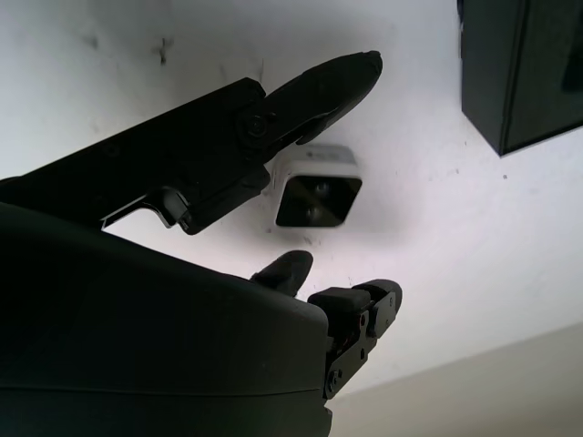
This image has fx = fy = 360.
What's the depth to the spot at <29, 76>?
I'd say 13.6 cm.
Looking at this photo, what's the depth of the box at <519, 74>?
About 12.6 cm from the camera.
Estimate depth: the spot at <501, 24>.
The camera is 12.0 cm from the spot at <501, 24>.
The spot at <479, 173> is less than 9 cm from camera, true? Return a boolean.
False
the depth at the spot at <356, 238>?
Its depth is about 25.5 cm.
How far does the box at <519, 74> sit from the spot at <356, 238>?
Roughly 15.0 cm.
